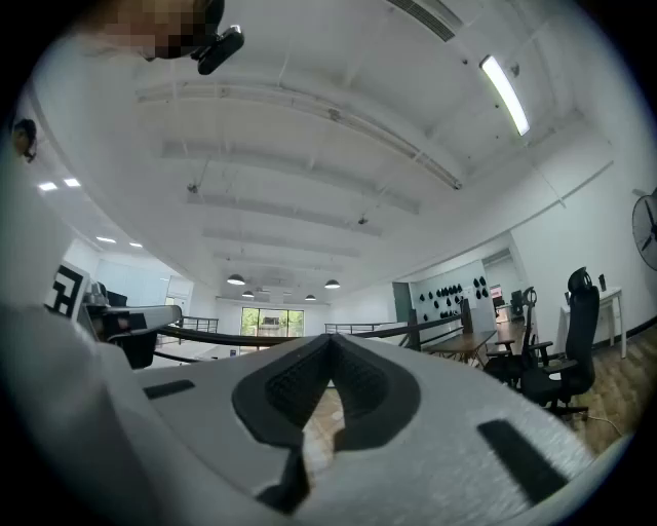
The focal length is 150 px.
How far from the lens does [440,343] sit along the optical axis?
1.617 meters

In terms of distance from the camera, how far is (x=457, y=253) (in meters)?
2.663

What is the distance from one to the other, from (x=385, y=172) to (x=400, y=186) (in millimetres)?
542

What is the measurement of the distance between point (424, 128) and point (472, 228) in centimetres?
204.6

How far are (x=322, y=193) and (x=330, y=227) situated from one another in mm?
1324

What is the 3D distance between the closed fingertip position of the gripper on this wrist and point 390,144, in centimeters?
268.4

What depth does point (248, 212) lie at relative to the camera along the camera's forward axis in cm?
360.7

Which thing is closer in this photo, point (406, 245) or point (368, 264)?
point (406, 245)

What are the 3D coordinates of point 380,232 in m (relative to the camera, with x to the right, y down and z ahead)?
(1.562, -0.788, 4.643)

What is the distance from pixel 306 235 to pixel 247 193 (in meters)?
2.144

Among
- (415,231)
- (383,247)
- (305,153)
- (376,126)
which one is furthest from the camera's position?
(383,247)

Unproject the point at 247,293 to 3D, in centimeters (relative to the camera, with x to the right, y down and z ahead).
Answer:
(-364.8, 156.9, 629.9)

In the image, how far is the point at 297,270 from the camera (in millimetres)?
6628

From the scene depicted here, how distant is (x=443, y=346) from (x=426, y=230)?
2.787m

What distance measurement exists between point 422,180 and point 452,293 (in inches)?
146.91

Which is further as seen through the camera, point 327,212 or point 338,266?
point 338,266

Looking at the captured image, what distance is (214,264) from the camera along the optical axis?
562.1 centimetres

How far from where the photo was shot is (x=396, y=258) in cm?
423.4

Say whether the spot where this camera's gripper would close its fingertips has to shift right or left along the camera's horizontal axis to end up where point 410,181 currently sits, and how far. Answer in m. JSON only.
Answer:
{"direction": "right", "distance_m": 1.640}

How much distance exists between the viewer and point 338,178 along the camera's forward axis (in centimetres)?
277.5

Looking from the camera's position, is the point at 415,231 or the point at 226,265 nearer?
the point at 415,231

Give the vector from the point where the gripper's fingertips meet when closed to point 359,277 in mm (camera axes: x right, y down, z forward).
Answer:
(1151, 714, 5749)

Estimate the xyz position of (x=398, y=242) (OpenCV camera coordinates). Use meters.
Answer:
(1.959, -0.429, 4.181)

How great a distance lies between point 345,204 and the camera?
354.2 cm

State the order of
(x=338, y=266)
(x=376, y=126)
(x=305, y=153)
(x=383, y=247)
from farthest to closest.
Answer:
(x=338, y=266) > (x=383, y=247) > (x=305, y=153) > (x=376, y=126)

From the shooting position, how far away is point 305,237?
485.6 centimetres

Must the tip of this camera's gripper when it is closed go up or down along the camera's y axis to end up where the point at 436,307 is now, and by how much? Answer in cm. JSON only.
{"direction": "down", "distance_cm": 167.5}
